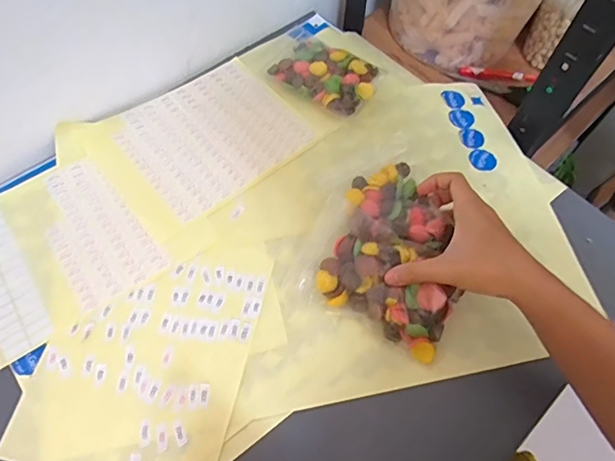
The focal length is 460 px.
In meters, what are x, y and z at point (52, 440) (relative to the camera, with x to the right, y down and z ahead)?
(-0.195, 0.161, 0.351)

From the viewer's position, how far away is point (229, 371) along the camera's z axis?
0.377 m

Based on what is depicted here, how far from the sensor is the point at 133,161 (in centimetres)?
47.7

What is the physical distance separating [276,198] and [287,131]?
89 millimetres

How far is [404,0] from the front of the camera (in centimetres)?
59.7

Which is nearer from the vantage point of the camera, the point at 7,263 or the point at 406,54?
the point at 7,263

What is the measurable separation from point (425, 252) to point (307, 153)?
0.541 ft

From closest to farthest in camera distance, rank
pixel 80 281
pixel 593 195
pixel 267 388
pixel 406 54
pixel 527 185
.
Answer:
pixel 267 388, pixel 80 281, pixel 527 185, pixel 406 54, pixel 593 195

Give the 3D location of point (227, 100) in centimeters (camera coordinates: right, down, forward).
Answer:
(-9.2, -14.9, 52.5)

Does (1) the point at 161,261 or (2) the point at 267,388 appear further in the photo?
(1) the point at 161,261

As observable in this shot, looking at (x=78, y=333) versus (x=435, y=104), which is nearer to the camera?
(x=78, y=333)

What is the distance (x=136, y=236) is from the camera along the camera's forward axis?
0.434 meters

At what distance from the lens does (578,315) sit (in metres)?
0.325

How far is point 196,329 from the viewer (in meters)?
0.392

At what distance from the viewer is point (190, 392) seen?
36.7 cm

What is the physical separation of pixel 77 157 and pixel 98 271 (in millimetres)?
135

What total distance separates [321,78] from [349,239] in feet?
0.715

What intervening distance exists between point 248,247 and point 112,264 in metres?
0.125

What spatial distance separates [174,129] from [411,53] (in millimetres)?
342

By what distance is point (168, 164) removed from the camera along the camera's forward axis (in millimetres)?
476

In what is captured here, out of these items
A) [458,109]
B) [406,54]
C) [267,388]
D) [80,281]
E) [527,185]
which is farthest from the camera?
[406,54]

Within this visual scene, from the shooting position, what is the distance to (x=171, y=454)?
347 mm

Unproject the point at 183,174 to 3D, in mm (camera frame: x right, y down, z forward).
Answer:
(-128, -57, 469)
